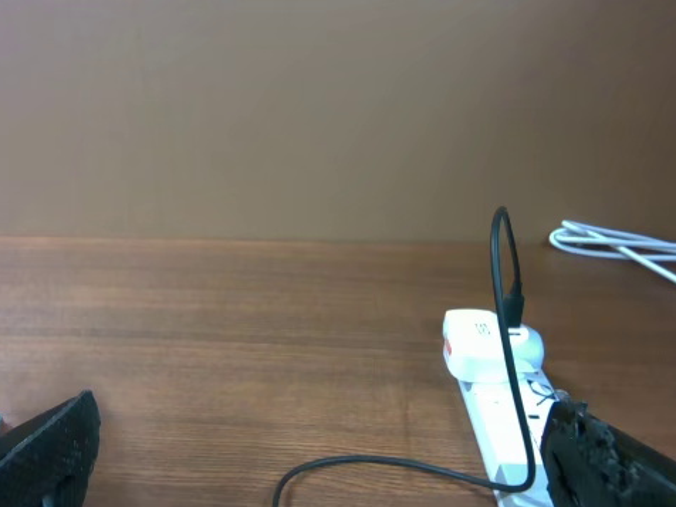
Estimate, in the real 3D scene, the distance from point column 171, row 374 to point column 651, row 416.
15.1 inches.
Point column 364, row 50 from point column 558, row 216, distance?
13.5 inches.
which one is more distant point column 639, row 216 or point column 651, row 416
Point column 639, row 216.
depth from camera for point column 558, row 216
25.2 inches.
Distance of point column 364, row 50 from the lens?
21.3 inches.
